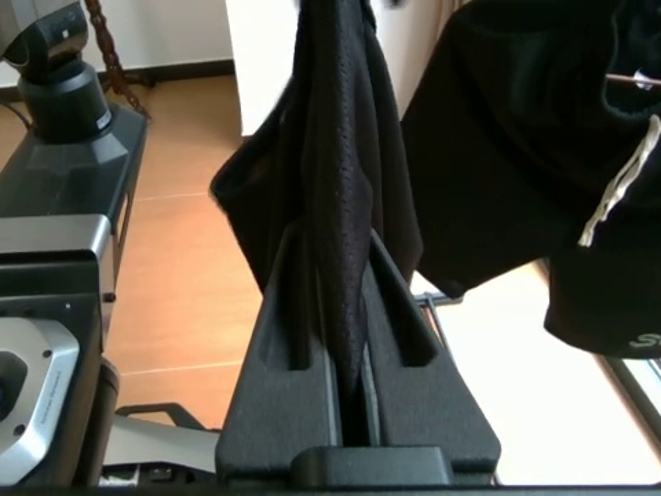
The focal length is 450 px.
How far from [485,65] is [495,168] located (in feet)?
0.388

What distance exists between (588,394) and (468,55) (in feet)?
3.559

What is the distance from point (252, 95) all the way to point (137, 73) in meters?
0.977

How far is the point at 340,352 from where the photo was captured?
0.297 ft

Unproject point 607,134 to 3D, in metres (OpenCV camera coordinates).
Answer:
(0.262, -0.108, 0.443)

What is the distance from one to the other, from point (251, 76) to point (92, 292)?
1518mm

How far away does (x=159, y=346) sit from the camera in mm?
1246

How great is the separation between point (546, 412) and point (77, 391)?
3.809 feet

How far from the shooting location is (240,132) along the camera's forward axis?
2.013 metres

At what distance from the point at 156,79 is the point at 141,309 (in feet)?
5.182

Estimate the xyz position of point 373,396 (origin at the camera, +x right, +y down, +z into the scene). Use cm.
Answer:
(0.8, 2.8, 8.4)

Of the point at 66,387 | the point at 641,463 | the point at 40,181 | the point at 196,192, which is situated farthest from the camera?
the point at 196,192

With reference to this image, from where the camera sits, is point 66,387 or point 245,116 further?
point 245,116

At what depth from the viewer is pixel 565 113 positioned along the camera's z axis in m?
0.446

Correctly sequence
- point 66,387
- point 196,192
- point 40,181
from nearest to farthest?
point 66,387
point 40,181
point 196,192

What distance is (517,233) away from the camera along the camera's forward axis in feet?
1.843

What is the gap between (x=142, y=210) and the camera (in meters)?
1.644

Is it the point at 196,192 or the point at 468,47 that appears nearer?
the point at 468,47

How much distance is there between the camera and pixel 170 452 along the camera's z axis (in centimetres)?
85.7

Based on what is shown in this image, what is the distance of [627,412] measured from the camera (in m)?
1.181

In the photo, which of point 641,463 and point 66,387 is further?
point 641,463

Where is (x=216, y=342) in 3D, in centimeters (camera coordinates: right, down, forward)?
(-33.4, 27.4, 126.0)

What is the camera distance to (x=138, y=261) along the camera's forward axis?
4.832 feet
